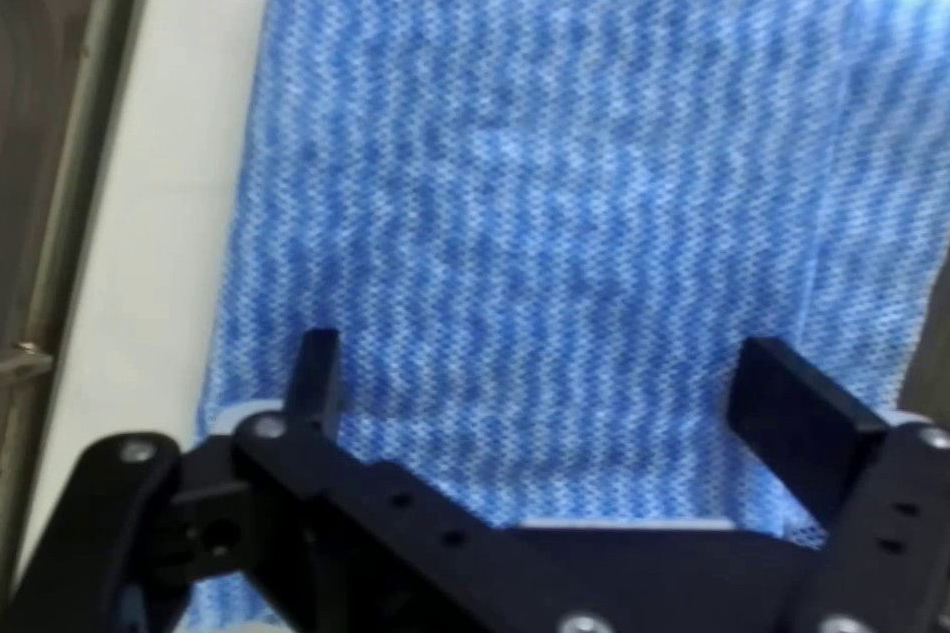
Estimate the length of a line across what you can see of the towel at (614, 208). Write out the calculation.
Actual size ~ 14.7 cm
Opposite edges: (245, 146), (940, 264)
Apparent size = sqrt((940 - 245)**2 + (264 - 146)**2) = 705 px
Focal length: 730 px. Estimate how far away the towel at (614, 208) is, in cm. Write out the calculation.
Depth = focal length * actual size / apparent size = 730 * 14.7 / 705 = 15.2 cm
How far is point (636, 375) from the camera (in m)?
0.156
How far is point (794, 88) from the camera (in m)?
0.149
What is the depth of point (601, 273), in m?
0.153
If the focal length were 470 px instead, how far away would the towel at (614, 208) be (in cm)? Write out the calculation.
Depth = focal length * actual size / apparent size = 470 * 14.7 / 705 = 9.8 cm
